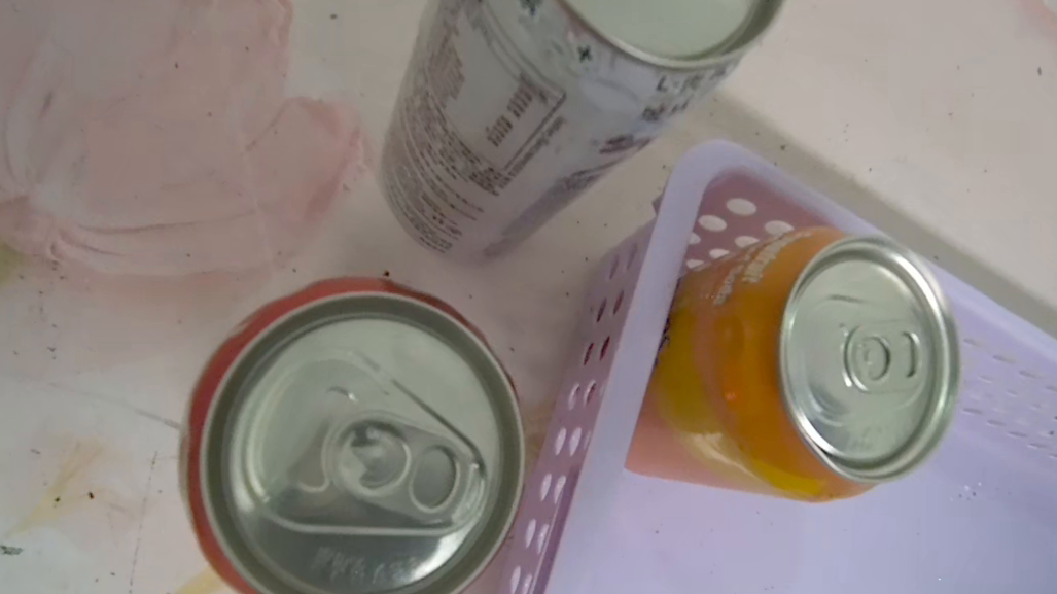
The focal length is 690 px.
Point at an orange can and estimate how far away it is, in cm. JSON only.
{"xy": [808, 369], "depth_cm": 15.7}
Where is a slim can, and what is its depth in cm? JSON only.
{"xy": [355, 424], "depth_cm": 12.2}
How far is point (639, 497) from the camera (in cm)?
26.5
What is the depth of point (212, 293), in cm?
21.6
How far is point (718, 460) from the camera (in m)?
0.18
